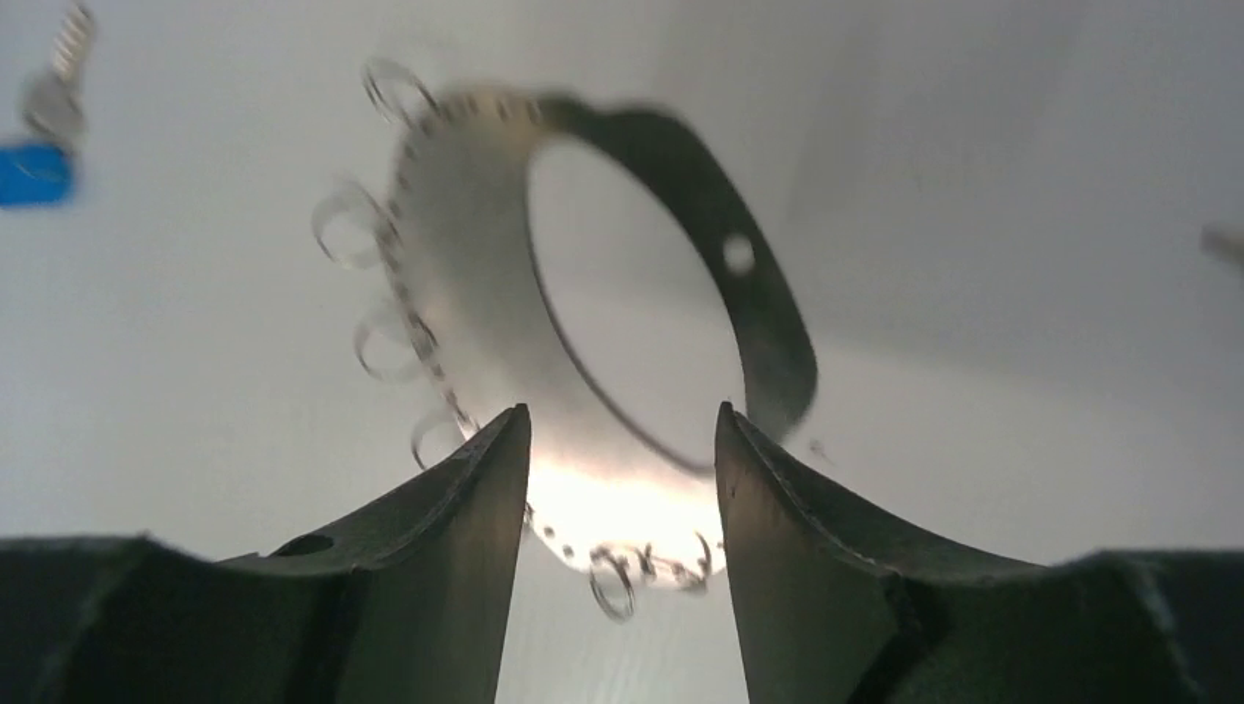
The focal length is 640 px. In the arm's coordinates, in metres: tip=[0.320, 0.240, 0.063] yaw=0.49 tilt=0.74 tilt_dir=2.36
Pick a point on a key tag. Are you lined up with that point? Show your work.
Key tag: pixel (37, 165)
Going straight down, the gripper lands at: (666, 374)
Error right in the picture ≈ -0.238 m
Error up in the picture ≈ 0.069 m
Picture right, in the arm's axes = (cos(yaw), sin(yaw)) = (cos(0.49), sin(0.49)) = (0.882, 0.471)
Picture up, in the arm's axes = (-sin(yaw), cos(yaw)) = (-0.471, 0.882)
Move = error right · picture right + error up · picture up = -0.238 · (0.882, 0.471) + 0.069 · (-0.471, 0.882) = (-0.242, -0.051) m
Target = tip + move = (0.320, 0.240) + (-0.242, -0.051) = (0.078, 0.189) m
Length of the move = √((-0.242)² + (-0.051)²) = 0.247 m
Lined up (within 0.02 m)? 0.247 ≥ 0.02, so no
